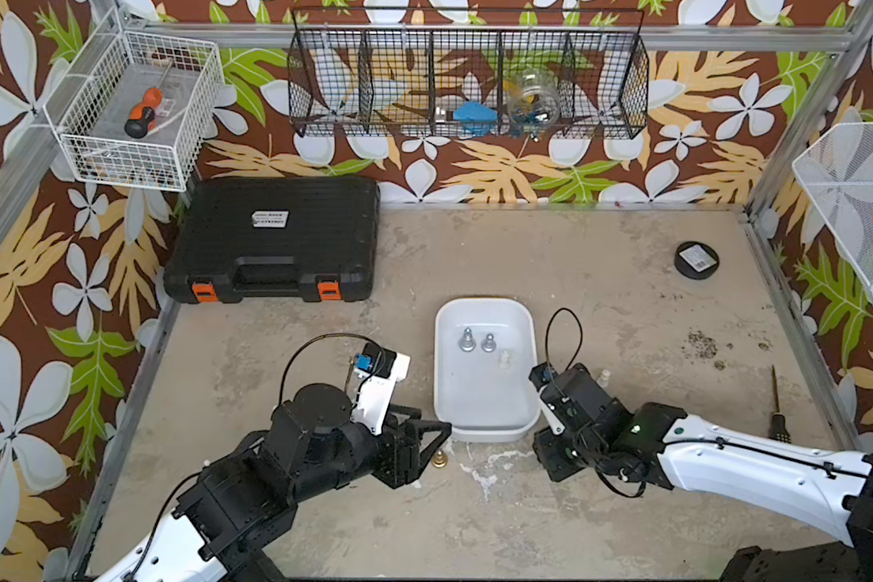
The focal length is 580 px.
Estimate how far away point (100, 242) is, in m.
0.922
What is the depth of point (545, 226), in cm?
121.5
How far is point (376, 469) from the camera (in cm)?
63.0
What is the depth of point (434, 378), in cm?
90.8
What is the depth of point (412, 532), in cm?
83.1
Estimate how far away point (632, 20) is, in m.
0.928
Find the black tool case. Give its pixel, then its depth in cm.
(232, 238), 110.7 cm
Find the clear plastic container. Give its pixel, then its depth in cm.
(533, 100), 100.2 cm
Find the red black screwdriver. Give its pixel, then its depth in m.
(141, 116), 0.810 m
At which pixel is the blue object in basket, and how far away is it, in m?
(475, 116), 0.978 m
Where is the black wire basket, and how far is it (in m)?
(400, 70), 0.979 m
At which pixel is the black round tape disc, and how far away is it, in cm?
(695, 259), 112.5 cm
